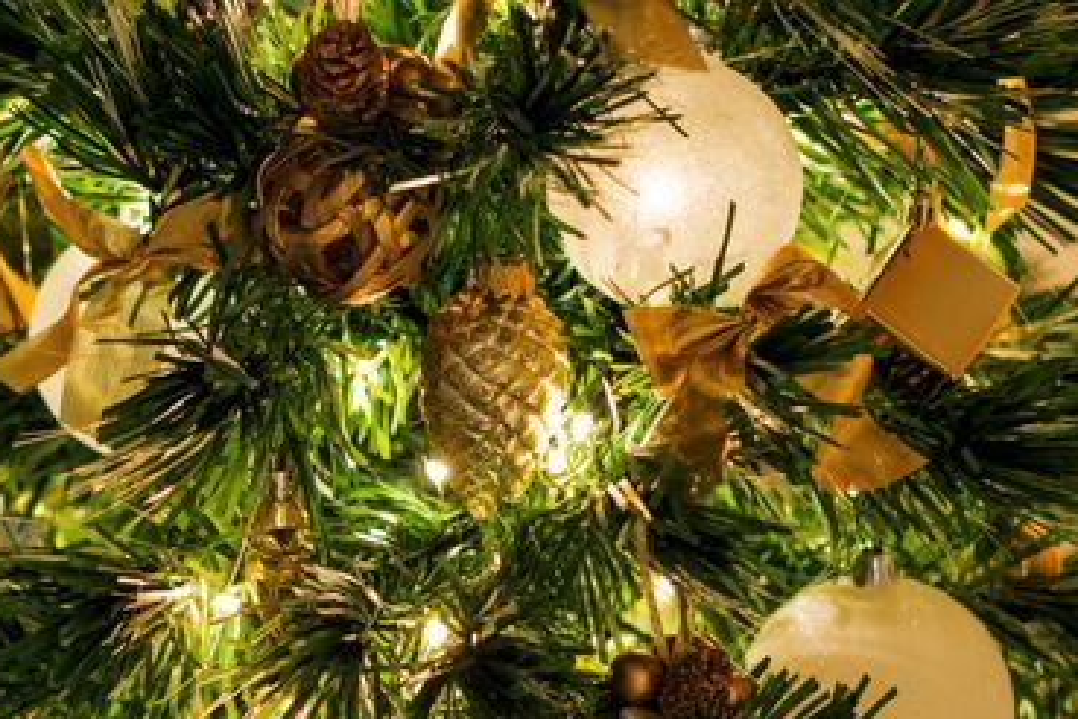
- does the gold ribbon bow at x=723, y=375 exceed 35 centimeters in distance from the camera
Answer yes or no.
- yes
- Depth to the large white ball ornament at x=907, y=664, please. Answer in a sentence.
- The camera sees the large white ball ornament at x=907, y=664 at a depth of 69.8 centimeters.
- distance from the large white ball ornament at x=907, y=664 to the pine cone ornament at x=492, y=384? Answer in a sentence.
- The Euclidean distance from the large white ball ornament at x=907, y=664 to the pine cone ornament at x=492, y=384 measures 13.8 centimeters.
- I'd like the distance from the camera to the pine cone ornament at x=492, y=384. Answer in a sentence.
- The distance from the camera to the pine cone ornament at x=492, y=384 comes out to 66.0 centimeters.
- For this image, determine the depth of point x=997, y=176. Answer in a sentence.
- The scene depth at point x=997, y=176 is 70.3 centimeters.
